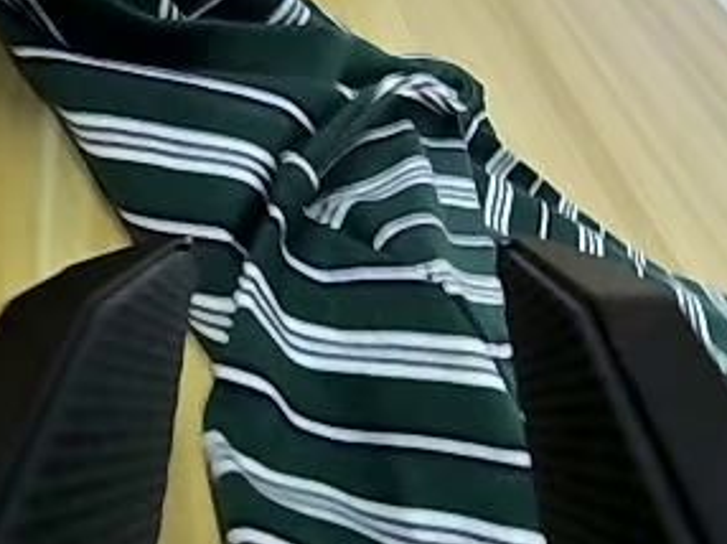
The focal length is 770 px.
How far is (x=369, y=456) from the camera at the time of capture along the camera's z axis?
6.50 inches

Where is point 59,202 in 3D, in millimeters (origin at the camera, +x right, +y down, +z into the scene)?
(-67, -15, 168)

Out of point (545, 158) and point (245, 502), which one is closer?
point (245, 502)

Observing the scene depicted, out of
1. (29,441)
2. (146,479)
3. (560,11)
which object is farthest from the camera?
(560,11)

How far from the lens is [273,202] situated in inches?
7.32

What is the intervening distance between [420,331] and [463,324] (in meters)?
0.01

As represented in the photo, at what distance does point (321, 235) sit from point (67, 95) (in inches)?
2.76

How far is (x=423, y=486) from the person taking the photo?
0.16m

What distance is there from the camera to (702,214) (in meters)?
0.41

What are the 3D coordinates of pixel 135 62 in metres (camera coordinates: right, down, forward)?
(-0.058, -0.053, 0.190)

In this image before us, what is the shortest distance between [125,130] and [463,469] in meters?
0.11

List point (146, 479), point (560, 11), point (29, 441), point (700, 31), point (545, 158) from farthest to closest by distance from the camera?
point (700, 31)
point (560, 11)
point (545, 158)
point (146, 479)
point (29, 441)

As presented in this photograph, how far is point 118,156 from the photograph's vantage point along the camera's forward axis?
177 millimetres

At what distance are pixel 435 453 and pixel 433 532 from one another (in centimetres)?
1.5

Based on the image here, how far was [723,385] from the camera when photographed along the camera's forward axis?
0.07m

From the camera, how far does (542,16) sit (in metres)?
0.47

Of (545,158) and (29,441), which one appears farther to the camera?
(545,158)

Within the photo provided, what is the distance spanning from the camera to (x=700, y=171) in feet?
1.47

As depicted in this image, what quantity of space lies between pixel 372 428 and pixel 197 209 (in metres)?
0.06

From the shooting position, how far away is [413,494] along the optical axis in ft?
0.54

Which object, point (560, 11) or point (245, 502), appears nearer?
point (245, 502)

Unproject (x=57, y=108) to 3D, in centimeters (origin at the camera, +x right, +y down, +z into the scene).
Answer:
(-7.3, -3.9, 18.0)

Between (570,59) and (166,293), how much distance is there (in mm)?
406
